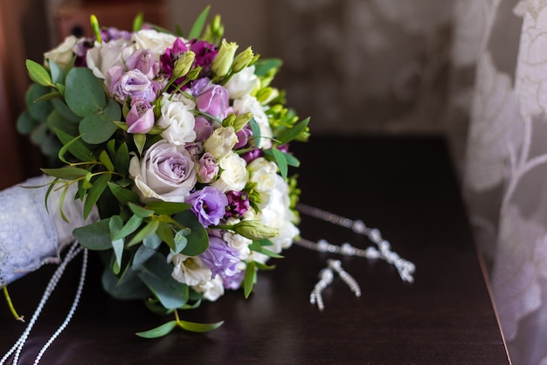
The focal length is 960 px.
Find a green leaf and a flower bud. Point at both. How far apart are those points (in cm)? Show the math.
Green leaf: at (162, 282), depth ≈ 83.9 cm
Flower bud: at (254, 230), depth ≈ 78.7 cm
Difference across the image ≈ 9.4 cm
Depth difference = 83.9 − 78.7 = 5.2 cm
Total distance = √(difference across the image² + depth difference²) = √(9.4² + 5.2²) = 10.7 cm
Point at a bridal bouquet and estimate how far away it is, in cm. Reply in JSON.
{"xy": [169, 160], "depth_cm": 77.5}
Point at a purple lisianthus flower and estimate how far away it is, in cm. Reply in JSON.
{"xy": [131, 85], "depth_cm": 79.2}
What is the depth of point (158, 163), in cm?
77.8
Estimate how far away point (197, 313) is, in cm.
86.6
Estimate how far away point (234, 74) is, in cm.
82.6
